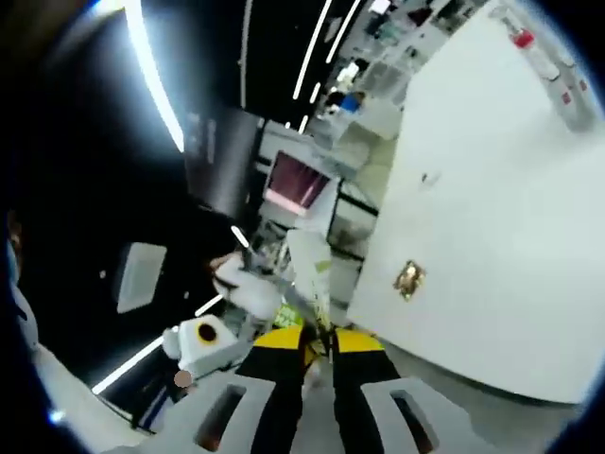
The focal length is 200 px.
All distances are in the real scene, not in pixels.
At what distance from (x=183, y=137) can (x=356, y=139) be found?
3169 millimetres

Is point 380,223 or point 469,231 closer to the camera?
point 469,231

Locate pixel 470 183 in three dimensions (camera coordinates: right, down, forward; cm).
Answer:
(26.3, -9.1, 25.7)

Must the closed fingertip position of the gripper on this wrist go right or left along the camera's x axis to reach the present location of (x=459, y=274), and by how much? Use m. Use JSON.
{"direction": "right", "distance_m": 0.192}

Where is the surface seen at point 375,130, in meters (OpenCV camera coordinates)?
(0.882, -1.559, 2.538)

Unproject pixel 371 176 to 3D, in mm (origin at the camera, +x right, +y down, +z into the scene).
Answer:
(909, -968, 3026)

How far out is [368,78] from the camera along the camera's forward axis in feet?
4.47

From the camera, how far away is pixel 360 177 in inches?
140.40

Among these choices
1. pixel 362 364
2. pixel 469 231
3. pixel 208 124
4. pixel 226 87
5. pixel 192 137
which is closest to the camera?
pixel 362 364

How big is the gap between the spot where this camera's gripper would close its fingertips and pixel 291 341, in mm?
51

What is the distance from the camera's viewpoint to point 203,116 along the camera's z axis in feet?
1.66

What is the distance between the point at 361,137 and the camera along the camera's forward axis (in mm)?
3189

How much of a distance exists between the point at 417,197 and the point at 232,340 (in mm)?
443

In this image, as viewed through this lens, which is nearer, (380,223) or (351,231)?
(380,223)

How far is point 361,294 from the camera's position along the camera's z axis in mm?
476

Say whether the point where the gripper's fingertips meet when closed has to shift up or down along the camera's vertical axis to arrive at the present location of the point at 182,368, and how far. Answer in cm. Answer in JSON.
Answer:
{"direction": "down", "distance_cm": 8.2}

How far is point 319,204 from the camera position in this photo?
2.485 feet

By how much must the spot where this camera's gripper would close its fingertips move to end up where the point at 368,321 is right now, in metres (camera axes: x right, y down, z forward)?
(0.103, 0.126, 0.267)

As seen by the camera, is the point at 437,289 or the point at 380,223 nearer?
the point at 437,289

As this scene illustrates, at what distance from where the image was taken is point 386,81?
4.441 feet

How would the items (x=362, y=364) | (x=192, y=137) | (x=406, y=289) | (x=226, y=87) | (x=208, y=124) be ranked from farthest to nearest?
(x=226, y=87), (x=192, y=137), (x=208, y=124), (x=406, y=289), (x=362, y=364)

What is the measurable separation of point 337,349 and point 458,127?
48.9 centimetres

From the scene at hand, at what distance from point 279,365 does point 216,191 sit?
90.9cm

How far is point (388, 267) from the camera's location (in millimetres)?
414

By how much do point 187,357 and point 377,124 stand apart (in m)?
3.02

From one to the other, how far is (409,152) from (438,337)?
20.19 inches

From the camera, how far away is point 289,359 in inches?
2.72
